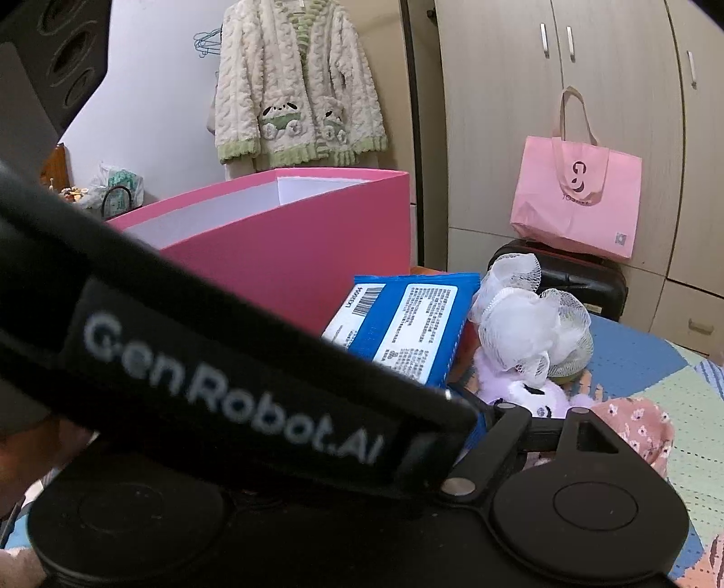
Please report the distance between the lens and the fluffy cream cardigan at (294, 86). approx. 80.7 cm
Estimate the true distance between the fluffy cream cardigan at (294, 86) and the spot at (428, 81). approx. 49.1 cm
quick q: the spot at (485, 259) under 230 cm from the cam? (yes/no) yes
